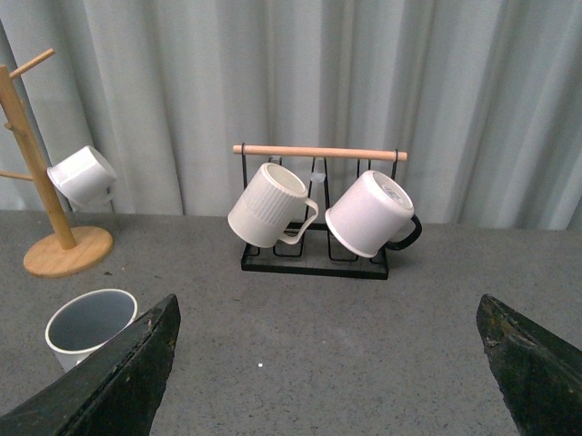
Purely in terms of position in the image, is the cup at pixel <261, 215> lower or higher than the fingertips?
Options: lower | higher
higher
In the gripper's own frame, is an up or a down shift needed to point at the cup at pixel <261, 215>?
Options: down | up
down
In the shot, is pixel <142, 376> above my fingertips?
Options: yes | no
no
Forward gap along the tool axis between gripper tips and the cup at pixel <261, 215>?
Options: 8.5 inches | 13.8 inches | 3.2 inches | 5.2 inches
13.8 inches
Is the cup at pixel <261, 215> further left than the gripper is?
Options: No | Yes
Yes
